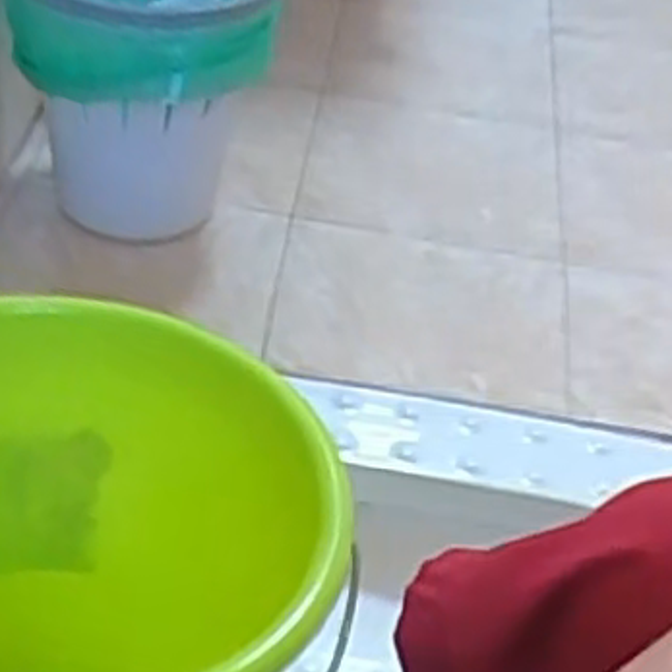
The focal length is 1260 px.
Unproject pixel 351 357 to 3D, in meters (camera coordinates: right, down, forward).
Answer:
(0.015, 0.021, 1.250)

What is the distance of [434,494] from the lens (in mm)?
1124

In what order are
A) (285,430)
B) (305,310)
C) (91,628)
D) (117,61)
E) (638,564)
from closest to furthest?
(638,564) < (285,430) < (91,628) < (117,61) < (305,310)

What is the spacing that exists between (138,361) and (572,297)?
2.385 ft

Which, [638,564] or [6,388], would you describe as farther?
[6,388]

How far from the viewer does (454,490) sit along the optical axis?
3.698ft

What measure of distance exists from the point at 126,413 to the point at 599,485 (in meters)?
0.526

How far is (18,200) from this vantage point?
1.238m

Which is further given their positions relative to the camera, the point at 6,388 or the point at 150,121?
the point at 150,121

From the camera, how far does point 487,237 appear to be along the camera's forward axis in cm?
141.4

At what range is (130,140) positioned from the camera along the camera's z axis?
1182mm

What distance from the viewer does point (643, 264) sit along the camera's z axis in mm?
1438

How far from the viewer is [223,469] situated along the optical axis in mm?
780

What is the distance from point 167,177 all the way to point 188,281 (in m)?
0.137

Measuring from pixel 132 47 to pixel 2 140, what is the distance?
0.954ft

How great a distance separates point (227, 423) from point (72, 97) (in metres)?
0.499

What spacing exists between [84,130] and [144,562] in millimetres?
507

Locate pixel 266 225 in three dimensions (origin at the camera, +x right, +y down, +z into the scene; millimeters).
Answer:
(-74, -116, 1349)

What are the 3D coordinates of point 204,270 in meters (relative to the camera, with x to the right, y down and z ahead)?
(-0.139, -0.069, 1.337)

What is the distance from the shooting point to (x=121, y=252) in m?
1.305

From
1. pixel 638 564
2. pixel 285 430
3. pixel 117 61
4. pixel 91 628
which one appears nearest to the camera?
pixel 638 564

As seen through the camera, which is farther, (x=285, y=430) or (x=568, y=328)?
(x=568, y=328)

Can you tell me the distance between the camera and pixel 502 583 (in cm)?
41.6
